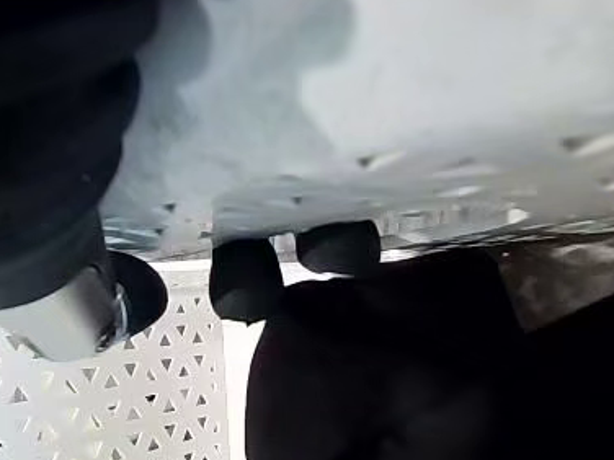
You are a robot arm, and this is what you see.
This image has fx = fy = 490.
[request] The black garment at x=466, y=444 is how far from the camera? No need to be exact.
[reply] 0.14 meters.
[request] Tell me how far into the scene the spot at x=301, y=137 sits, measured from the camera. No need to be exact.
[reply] 0.07 meters.
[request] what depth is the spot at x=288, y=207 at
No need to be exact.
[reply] 0.10 meters.
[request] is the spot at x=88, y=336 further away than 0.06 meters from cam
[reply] Yes.
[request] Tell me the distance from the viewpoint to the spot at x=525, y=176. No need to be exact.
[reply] 0.08 meters.
